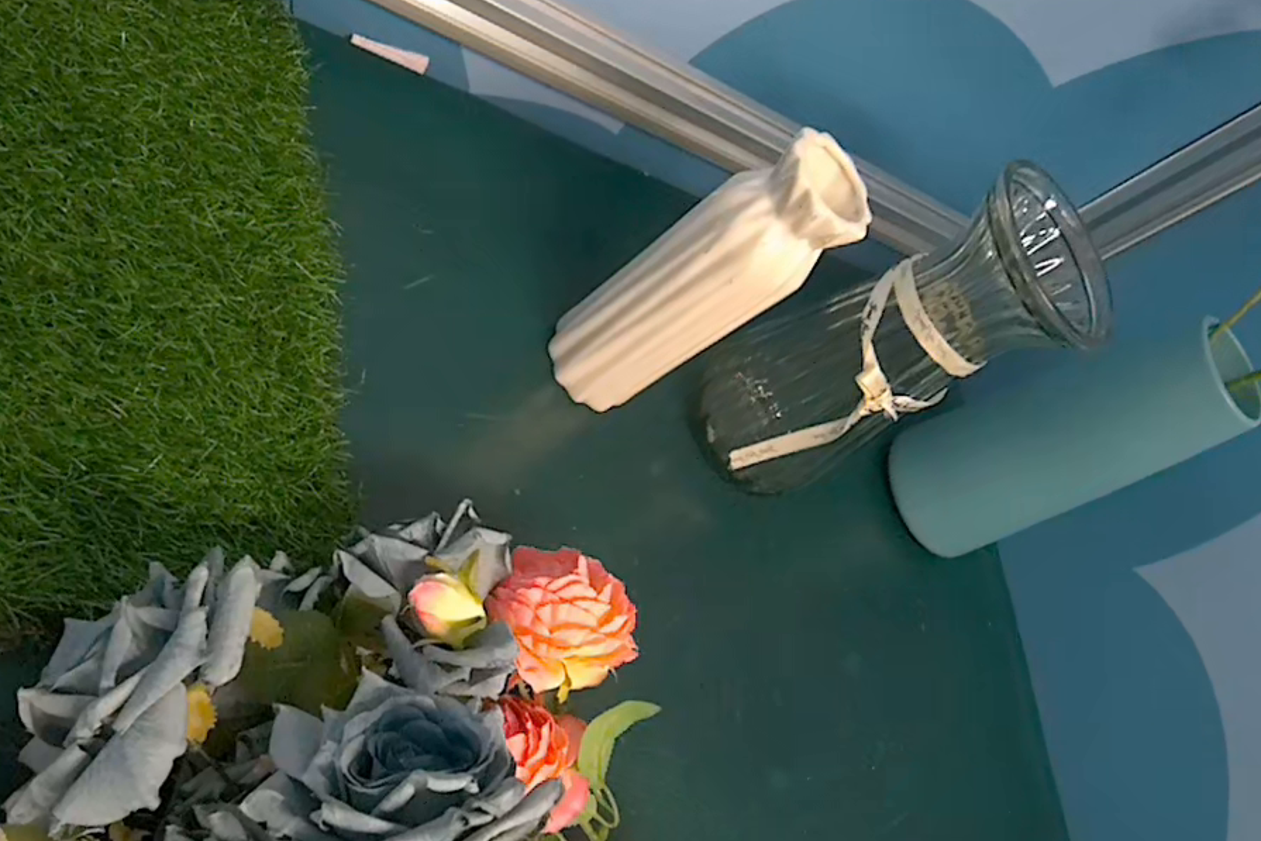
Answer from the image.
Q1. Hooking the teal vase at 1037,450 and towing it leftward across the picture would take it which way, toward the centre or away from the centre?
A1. toward the centre

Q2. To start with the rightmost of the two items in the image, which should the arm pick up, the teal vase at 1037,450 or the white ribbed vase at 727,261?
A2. the teal vase

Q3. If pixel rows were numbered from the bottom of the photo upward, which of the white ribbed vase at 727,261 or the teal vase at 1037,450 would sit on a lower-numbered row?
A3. the teal vase

